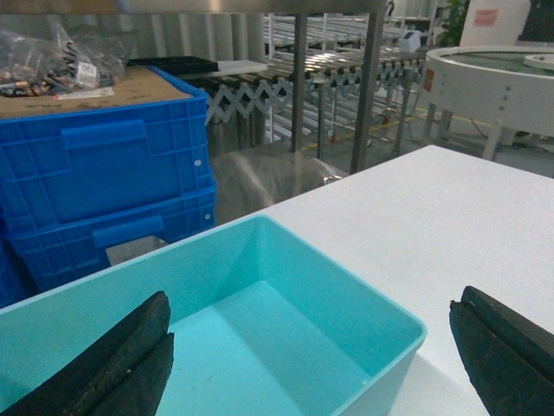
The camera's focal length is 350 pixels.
Which is closer: pixel (177, 162), pixel (120, 356)? Answer: For pixel (177, 162) versus pixel (120, 356), closer to the camera is pixel (120, 356).
What's the camera's distance to pixel (193, 370)? Answer: The depth of pixel (193, 370) is 14.0 inches.
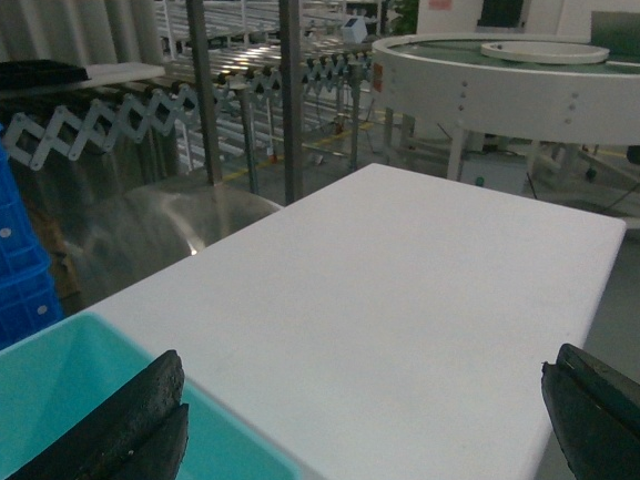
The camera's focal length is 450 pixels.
Which is closer: pixel (170, 302), pixel (562, 410)? Answer: For pixel (170, 302) versus pixel (562, 410), closer to the camera is pixel (562, 410).
What's the camera's distance to pixel (281, 29)? Answer: The depth of pixel (281, 29) is 44.5 inches.
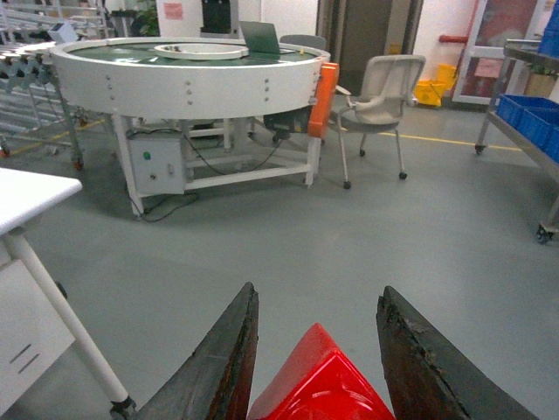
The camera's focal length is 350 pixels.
Which is closer: pixel (148, 159), pixel (529, 112)? Answer: For pixel (148, 159) versus pixel (529, 112), closer to the camera is pixel (148, 159).
What's the camera's distance to pixel (254, 326)? Answer: The depth of pixel (254, 326) is 3.2 inches.
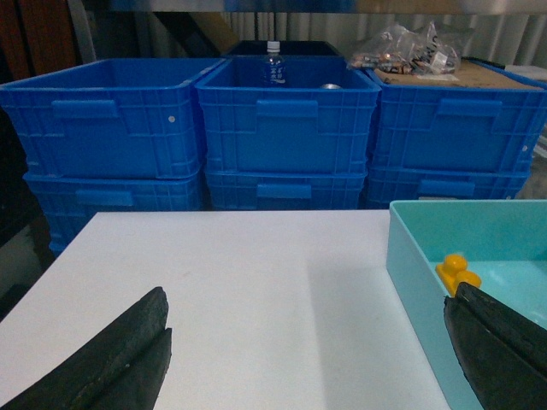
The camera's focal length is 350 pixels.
Which is closer: pixel (120, 339), pixel (325, 139)? Answer: For pixel (120, 339) versus pixel (325, 139), closer to the camera is pixel (120, 339).
What's the camera's distance to pixel (164, 177)? Answer: The depth of pixel (164, 177) is 24.1 inches.
